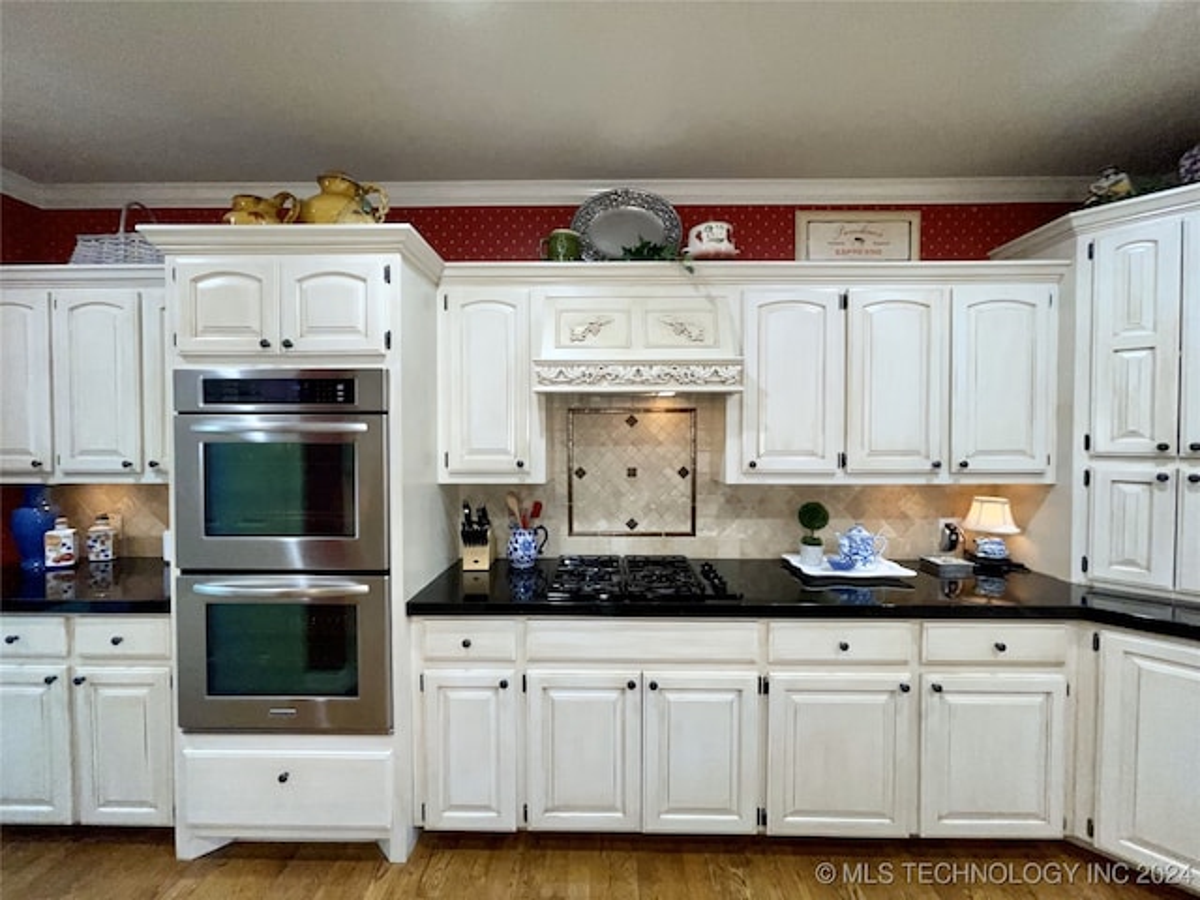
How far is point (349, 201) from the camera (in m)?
2.127
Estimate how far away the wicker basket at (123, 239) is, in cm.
249.2
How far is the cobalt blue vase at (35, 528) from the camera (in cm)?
254.5
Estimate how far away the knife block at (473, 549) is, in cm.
251.0
